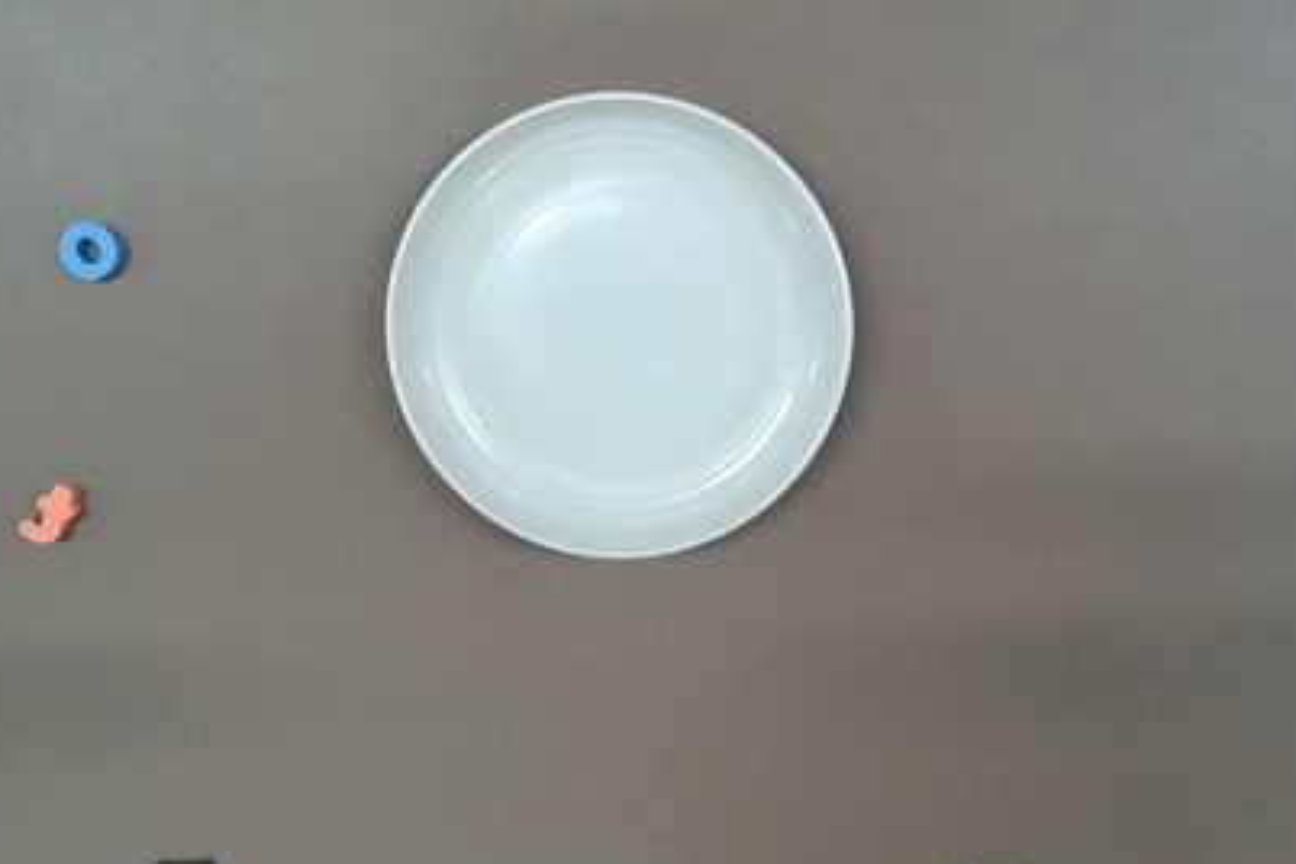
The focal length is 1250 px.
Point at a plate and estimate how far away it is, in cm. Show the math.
Location: (620, 294)
Opposite edges: (388, 325), (852, 325)
Apparent size = 852 − 388 = 464 px
Actual size ≈ 19.8 cm
Depth = focal length × actual size / apparent size = 1250 × 19.8 / 464 = 53.3 cm
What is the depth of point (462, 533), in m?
0.57
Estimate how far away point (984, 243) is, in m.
0.55
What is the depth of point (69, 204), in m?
0.54
